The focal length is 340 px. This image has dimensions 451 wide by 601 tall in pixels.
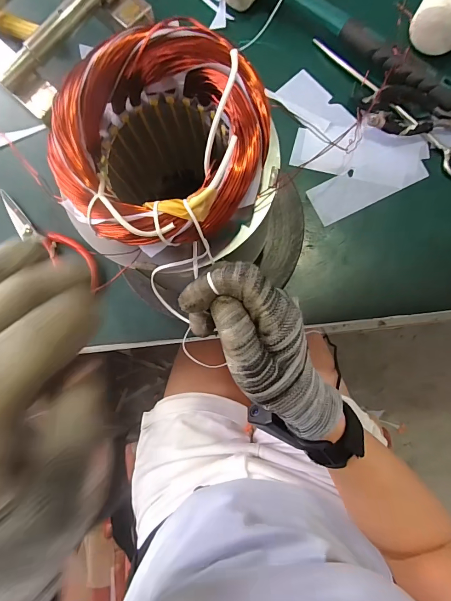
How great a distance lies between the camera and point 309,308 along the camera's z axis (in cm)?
35.2

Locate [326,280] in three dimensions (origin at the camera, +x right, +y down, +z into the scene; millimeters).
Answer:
(105, -19, 355)

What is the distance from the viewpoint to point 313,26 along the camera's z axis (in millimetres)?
384

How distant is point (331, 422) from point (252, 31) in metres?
0.425

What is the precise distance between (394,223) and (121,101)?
0.279m

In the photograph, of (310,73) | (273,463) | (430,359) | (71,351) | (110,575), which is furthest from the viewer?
(430,359)

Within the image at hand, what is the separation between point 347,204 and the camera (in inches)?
14.30

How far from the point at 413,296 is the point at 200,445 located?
0.337 m

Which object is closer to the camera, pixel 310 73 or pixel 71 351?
pixel 71 351

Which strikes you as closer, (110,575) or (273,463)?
(273,463)

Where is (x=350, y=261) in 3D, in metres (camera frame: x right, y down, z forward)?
(0.130, -0.039, 0.357)

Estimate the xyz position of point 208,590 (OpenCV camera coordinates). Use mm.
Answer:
(-13, 212, 237)

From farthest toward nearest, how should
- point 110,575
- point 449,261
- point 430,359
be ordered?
point 430,359, point 110,575, point 449,261

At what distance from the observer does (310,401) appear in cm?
24.1

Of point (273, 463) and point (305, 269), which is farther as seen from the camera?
point (273, 463)

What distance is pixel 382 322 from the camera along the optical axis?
683 millimetres

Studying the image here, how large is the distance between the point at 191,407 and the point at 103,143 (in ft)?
1.253

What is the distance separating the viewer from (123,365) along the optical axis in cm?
103.1

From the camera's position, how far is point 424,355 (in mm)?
955

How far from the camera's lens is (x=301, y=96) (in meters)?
0.390

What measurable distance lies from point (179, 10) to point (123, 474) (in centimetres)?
64.1

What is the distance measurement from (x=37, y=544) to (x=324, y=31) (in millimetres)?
487

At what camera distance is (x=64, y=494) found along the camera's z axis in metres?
0.120
